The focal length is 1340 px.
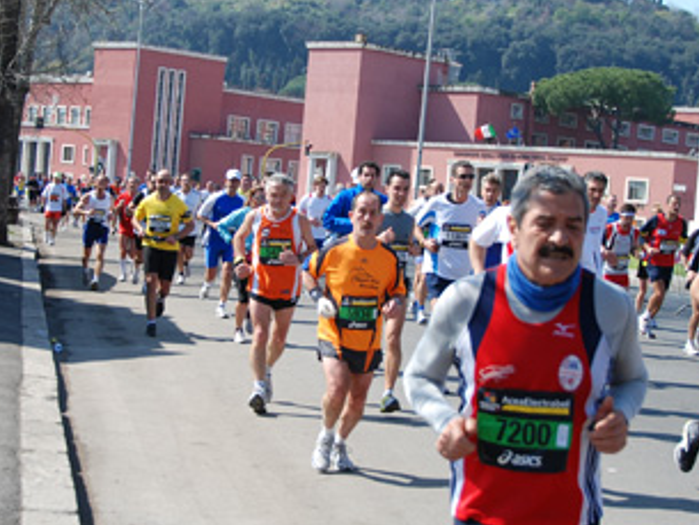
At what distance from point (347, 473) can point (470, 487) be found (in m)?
4.62

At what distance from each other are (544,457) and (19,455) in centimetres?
479

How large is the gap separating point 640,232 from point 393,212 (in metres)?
9.73

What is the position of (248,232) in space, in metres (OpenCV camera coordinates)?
(-0.94, -0.28, 12.49)

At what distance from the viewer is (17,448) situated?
8.20 metres

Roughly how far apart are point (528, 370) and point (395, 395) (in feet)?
25.1

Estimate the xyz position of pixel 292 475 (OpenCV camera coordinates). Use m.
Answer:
(-0.36, 1.33, 8.43)

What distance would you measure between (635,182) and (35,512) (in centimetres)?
6783

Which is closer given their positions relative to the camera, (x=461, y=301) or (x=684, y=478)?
(x=461, y=301)

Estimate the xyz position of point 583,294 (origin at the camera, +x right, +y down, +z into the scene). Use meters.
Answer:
(0.71, 0.10, 4.09)

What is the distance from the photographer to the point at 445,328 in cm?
416

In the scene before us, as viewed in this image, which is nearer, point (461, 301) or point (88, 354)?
point (461, 301)

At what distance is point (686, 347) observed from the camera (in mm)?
17254

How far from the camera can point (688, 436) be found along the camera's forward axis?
848 centimetres

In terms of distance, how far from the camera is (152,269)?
15417mm

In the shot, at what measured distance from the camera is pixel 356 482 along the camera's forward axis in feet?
27.3

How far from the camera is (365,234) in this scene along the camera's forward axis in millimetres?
9328

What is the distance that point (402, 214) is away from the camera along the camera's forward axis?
13277mm

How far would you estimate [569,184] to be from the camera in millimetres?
4144

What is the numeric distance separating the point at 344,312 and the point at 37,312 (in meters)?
8.11

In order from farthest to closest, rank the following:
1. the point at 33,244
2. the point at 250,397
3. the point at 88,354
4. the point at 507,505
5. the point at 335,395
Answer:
the point at 33,244 > the point at 88,354 > the point at 250,397 > the point at 335,395 > the point at 507,505

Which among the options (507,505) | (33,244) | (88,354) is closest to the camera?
(507,505)

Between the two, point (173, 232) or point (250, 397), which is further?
point (173, 232)
